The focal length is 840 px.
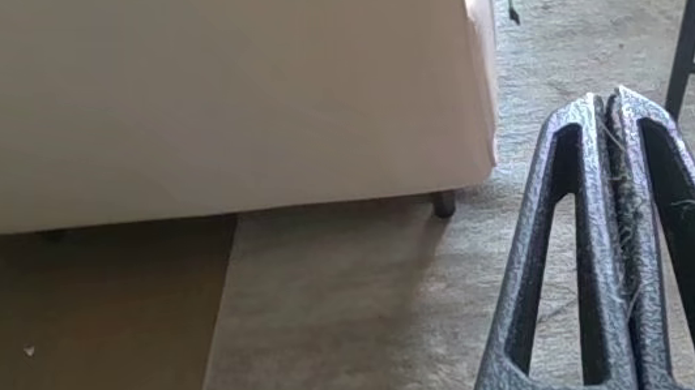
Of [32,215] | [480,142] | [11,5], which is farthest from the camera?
[32,215]

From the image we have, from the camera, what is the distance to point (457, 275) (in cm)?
123.6

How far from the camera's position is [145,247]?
1.43 m

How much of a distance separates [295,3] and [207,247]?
0.57 m

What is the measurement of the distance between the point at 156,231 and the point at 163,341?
0.20m

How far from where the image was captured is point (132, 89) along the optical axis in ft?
3.48

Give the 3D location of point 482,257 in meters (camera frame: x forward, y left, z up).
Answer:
(1.241, -0.201, -0.094)

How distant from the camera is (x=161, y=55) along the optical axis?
1.01 m

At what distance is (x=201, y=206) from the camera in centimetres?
123.3

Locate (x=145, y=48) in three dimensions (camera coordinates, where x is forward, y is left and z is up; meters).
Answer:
(1.002, 0.217, 0.164)

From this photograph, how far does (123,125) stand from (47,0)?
197 mm

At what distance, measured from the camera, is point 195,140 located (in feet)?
3.67

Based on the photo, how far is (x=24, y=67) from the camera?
1.04 m

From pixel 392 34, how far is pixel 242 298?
530 millimetres

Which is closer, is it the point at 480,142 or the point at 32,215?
the point at 480,142

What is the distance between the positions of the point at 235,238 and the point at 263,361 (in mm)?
229

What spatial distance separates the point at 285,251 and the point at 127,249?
0.861ft

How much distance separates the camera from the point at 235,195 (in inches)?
47.64

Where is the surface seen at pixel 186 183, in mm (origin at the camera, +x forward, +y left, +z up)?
(1197, 206, 17)

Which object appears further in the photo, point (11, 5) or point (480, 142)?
point (480, 142)

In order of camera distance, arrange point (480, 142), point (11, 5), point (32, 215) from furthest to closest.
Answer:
1. point (32, 215)
2. point (480, 142)
3. point (11, 5)

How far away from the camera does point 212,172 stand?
46.12 inches
